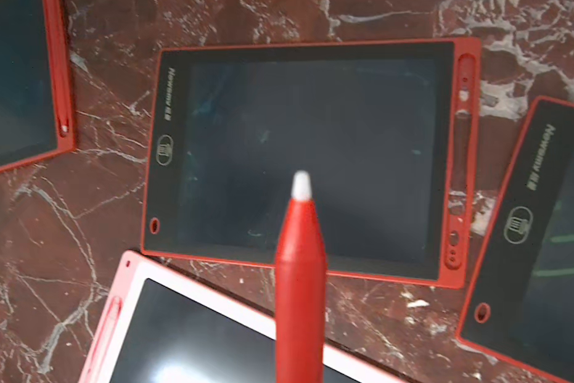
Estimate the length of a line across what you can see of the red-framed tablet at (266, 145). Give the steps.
Physical span ≈ 22.4 cm
Opposite edges: (151, 135), (474, 164)
Span in pixels = √((474 - 151)² + (164 - 135)²) = 324 px
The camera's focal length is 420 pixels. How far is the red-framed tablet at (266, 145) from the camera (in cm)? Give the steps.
Distance = focal length · physical span / span in pixels = 420 · 22.4 / 324 = 29.0 cm
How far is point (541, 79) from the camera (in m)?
0.248
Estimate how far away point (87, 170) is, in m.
0.325
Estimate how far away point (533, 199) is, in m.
0.242
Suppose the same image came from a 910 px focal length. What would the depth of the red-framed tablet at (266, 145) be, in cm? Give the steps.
Distance = focal length · physical span / span in pixels = 910 · 22.4 / 324 = 62.9 cm
